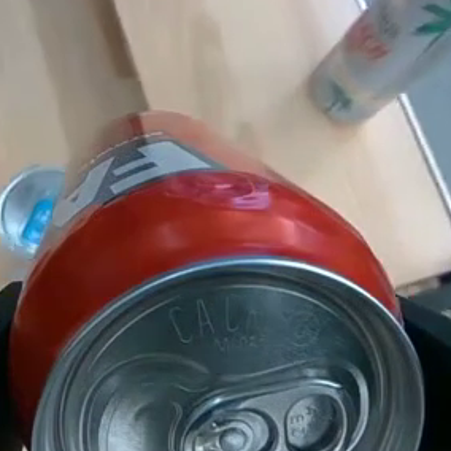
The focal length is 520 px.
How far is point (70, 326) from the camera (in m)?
0.064
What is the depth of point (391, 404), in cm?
6.9
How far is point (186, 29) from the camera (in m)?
0.394
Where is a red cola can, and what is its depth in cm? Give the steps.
Position in the image: (215, 362)
Edge pixels: (18, 312), (397, 312)
Span in pixels = 397 − 18 = 379 px
Physical span ≈ 5.1 cm
Distance = focal length × physical span ÷ span in pixels = 520 × 5.1 ÷ 379 = 7.0 cm
